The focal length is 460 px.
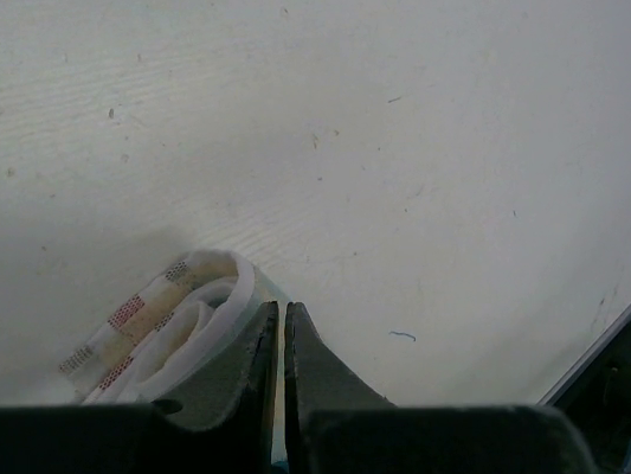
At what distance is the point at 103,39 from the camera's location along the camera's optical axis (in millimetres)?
183

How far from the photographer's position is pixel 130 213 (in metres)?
0.194

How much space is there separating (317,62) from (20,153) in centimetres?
14.5

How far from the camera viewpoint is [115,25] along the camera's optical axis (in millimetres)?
186

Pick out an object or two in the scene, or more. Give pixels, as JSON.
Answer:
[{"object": "roll", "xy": [178, 305]}]

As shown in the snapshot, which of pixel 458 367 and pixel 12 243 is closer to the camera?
pixel 12 243

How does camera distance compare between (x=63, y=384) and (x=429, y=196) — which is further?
(x=429, y=196)

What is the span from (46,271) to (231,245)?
0.258 feet

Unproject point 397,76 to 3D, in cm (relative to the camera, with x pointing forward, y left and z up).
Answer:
(27.1, -4.8, 9.5)

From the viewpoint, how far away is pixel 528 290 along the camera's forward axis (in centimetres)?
36.2

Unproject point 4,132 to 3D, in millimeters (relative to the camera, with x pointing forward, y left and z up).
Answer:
(167, 115, 39)

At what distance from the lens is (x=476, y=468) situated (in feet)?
0.103

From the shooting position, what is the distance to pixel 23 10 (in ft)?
0.550

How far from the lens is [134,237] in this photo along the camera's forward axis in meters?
0.196

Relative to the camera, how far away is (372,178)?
266 millimetres

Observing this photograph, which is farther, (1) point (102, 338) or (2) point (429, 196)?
(2) point (429, 196)

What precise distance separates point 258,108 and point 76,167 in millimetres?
87

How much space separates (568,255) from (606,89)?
15.4cm
